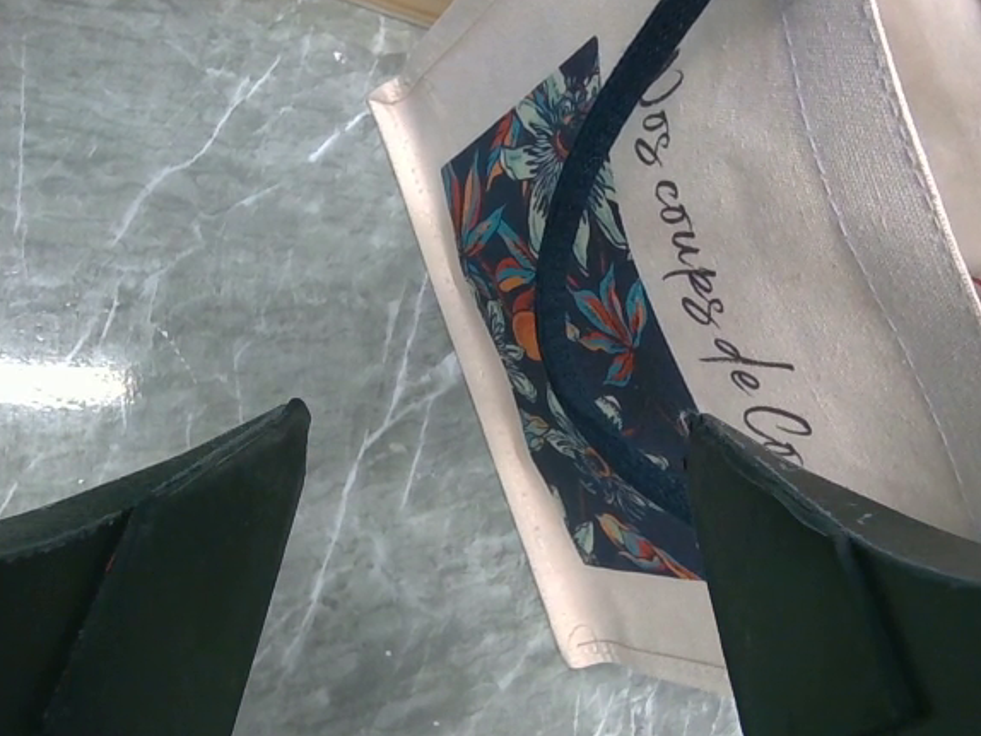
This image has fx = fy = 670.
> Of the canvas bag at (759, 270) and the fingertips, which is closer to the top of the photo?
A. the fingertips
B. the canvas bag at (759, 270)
B
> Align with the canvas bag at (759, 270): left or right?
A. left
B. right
B
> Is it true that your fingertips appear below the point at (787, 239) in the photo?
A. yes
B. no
A
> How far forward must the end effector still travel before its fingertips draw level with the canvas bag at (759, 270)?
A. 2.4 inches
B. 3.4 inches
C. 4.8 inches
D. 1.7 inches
A
